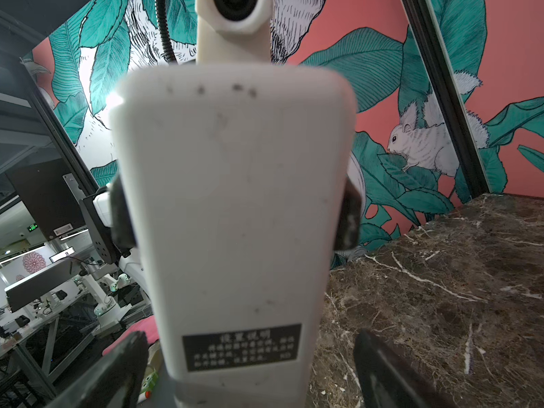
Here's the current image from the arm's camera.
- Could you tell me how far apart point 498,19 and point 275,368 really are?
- Looks like 0.774 m.
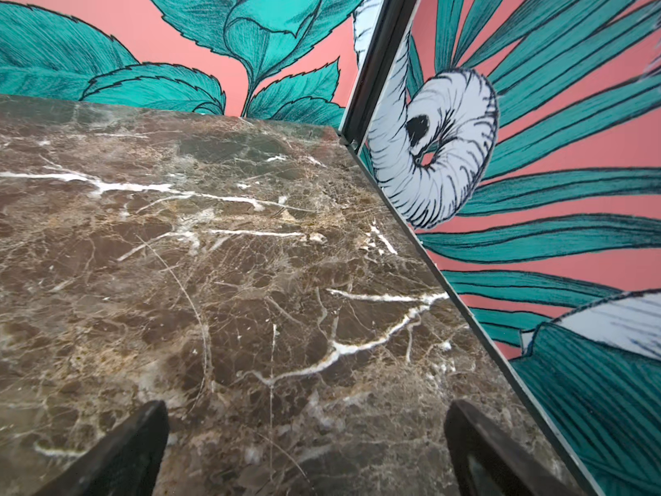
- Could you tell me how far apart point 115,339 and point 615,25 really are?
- Looks like 0.388 m.
